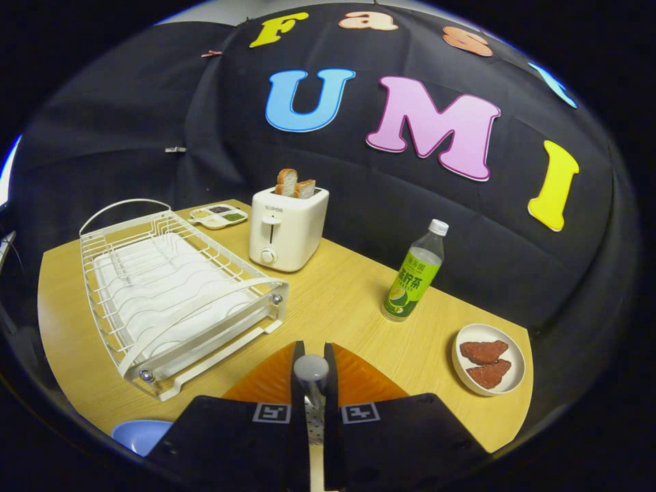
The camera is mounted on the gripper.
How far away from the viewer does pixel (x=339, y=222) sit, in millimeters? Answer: 671 mm
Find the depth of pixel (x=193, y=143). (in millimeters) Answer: 803 mm
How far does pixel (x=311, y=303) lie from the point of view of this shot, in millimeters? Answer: 385 mm
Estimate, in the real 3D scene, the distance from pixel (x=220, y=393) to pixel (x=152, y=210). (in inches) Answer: 40.9 in
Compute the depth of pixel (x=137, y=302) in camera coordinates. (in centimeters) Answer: 26.3 cm
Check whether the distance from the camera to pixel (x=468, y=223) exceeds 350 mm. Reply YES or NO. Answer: YES
